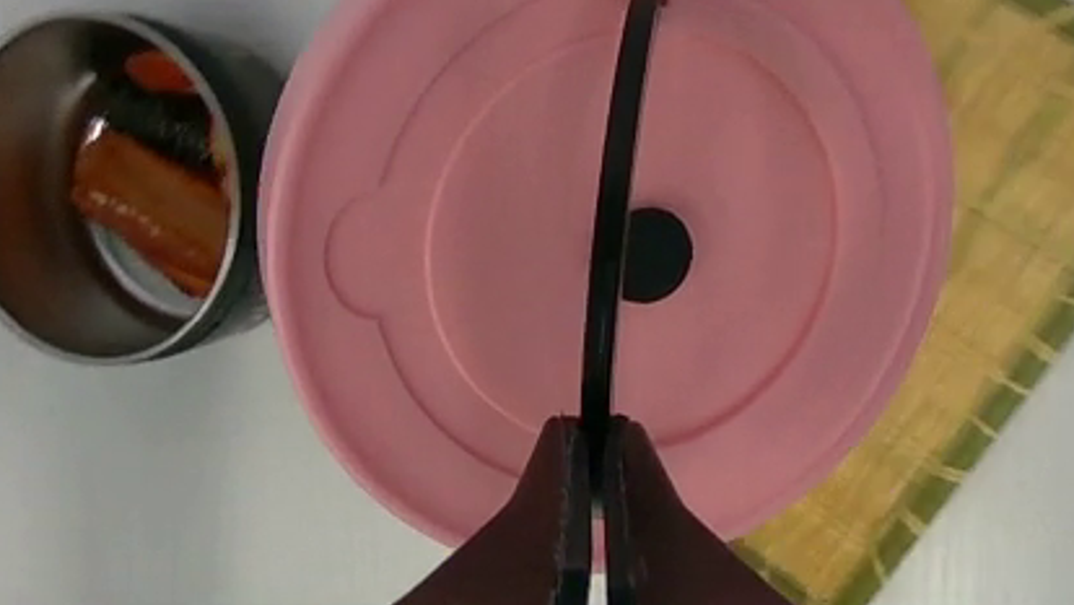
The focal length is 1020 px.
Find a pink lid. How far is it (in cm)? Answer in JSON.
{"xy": [439, 118], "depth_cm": 16.8}
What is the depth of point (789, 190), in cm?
18.2
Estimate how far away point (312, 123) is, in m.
0.157
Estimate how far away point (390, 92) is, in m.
0.162
